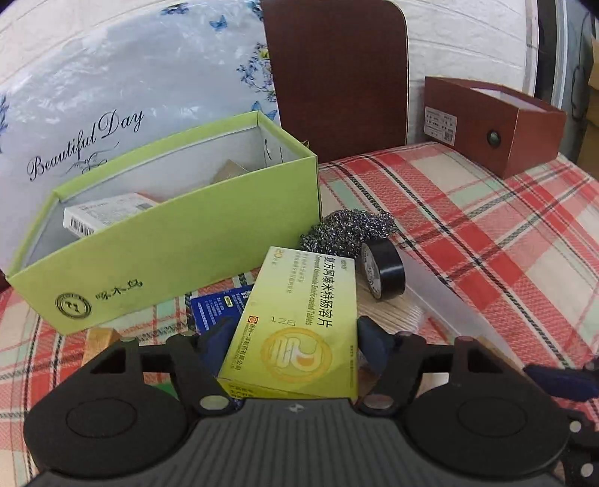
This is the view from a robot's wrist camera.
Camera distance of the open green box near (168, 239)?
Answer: ~18 cm
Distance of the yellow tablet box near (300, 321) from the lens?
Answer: ~13 cm
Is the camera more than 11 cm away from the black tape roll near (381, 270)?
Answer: yes
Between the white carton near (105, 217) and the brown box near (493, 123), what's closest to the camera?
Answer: the white carton
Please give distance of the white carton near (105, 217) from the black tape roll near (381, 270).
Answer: ~24 cm
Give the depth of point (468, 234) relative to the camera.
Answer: ~25 cm
